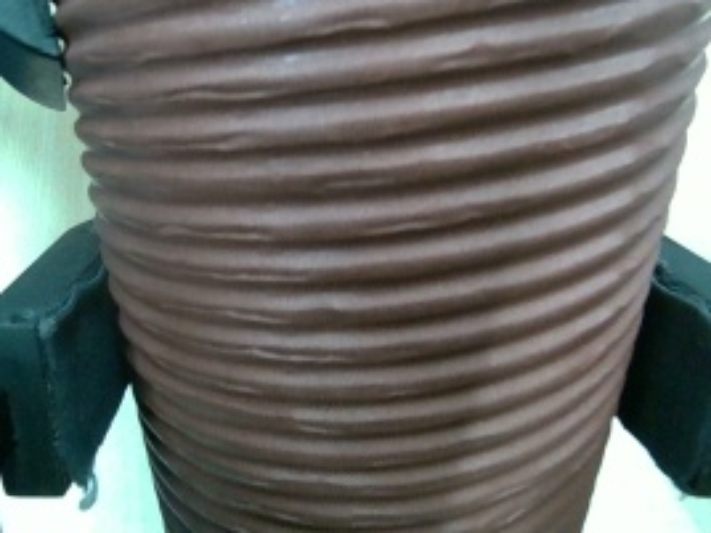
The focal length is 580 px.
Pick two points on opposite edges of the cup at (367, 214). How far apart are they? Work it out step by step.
Actual size ≈ 6.0 cm
Edge pixels: (99, 214), (664, 214)
Size in the image = 664 - 99 = 565 px
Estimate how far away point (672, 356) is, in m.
0.07
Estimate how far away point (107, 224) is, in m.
0.07
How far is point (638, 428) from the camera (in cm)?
7.6
